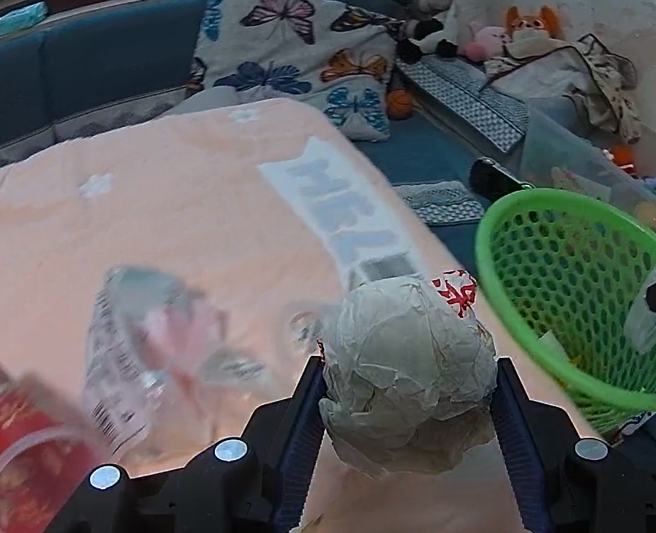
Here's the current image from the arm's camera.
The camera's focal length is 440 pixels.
Q1. Seen from the camera, which is farther off, pixel (483, 519) or the crumpled paper ball? Answer null if you can't see it.
A1. pixel (483, 519)

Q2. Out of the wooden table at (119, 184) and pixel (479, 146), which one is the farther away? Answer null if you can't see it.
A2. null

Q3. Any worktop in view? (yes/no)
A3. Yes

Q4. Pixel (523, 88) or pixel (382, 138): which one is farther away from the camera?
A4. pixel (382, 138)

Q5. How far back from the lens is pixel (215, 358), in inches?
A5. 10.6

